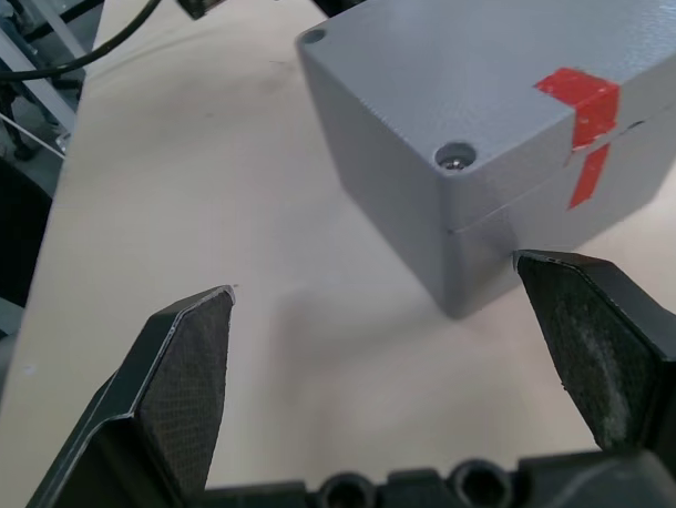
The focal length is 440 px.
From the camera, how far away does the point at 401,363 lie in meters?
0.116

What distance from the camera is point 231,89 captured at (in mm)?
213

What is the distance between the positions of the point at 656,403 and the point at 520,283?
2.36 inches

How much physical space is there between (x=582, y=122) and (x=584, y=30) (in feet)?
0.083

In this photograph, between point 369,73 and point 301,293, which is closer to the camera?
point 369,73

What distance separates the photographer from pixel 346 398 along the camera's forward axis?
0.370 feet

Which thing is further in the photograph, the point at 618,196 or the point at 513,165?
the point at 618,196

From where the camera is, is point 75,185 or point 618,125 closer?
point 618,125

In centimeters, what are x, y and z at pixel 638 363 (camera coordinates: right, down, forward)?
(4.4, 1.6, 6.3)

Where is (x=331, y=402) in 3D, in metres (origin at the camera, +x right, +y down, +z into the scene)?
(-0.002, 0.038, 0.113)

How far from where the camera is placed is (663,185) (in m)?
0.128

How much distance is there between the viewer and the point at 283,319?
0.129 m

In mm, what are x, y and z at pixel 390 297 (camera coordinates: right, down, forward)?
(15, 13, 128)

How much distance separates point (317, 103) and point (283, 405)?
0.277ft

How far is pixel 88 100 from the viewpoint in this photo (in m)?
0.245

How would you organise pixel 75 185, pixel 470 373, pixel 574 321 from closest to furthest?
pixel 574 321 < pixel 470 373 < pixel 75 185

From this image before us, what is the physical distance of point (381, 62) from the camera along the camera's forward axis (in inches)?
3.93

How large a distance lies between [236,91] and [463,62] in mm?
145

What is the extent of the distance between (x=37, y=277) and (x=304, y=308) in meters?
0.116

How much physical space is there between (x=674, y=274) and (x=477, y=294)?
0.174 feet

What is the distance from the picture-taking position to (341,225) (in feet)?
0.483

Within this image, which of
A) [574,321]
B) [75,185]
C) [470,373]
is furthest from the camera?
[75,185]

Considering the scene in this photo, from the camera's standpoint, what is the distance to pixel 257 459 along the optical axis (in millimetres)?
107
